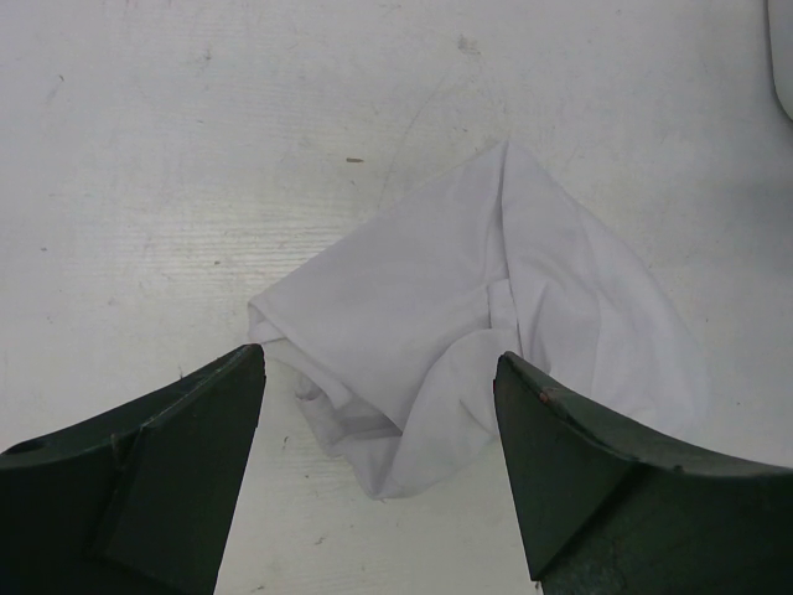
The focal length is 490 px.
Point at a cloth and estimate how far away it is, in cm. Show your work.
Location: (488, 265)
Edge pixels: (333, 454), (635, 256)
Size in pixels = sqrt((635 - 333)**2 + (454 - 256)**2) = 361 px
Actual size ~ 29.0 cm
Distance from the camera = focal length * actual size / size in pixels = 490 * 29.0 / 361 = 39.4 cm
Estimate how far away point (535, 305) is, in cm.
38.5
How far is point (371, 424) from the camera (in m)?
0.361
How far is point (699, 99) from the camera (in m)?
0.417
